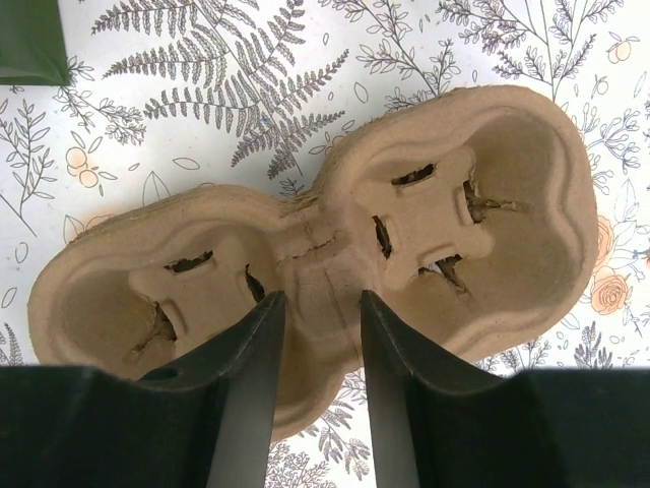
Would pushing the brown pulp cup carrier at (452, 207) toward the gripper mean moving it leftward in the camera's view?
(A) yes
(B) no
=> A
A person stands in front of the camera, facing it. Which of their hands, left or right, is farther from the green paper bag at (33, 46)?
(A) right
(B) left
=> B
